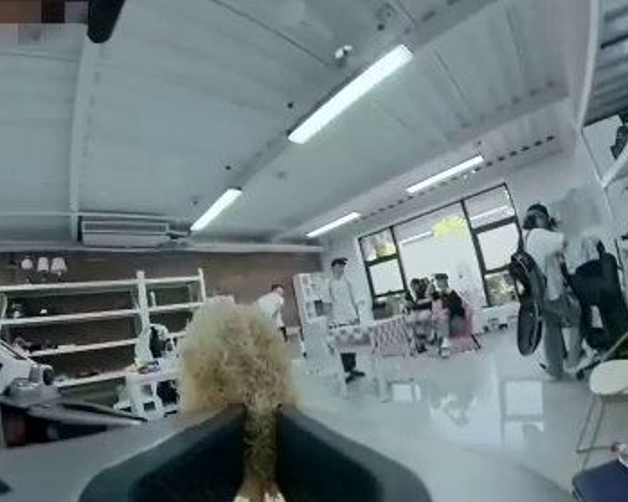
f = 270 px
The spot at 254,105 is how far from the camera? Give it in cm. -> 242.1 cm
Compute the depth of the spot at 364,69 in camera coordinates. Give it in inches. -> 71.4 in
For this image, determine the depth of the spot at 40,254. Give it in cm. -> 305.5 cm
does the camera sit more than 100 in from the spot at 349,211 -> yes
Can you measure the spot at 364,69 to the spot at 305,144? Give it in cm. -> 154.8 cm
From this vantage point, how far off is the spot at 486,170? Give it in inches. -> 194.1 in
